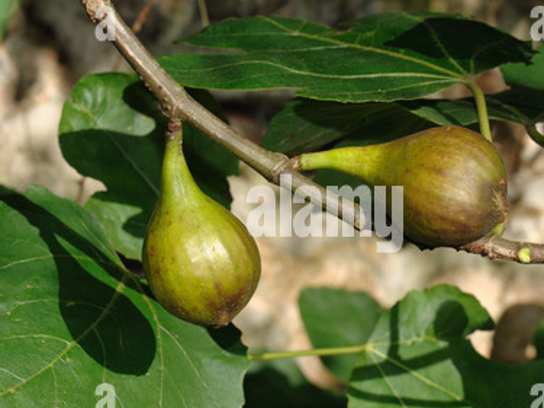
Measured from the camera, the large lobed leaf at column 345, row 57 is 15.5 inches away.
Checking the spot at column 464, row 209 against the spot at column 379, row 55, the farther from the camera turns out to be the spot at column 379, row 55.
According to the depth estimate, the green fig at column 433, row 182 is 12.7 inches from the camera.
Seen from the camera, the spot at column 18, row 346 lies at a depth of 14.0 inches.
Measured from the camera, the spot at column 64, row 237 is 15.3 inches away.
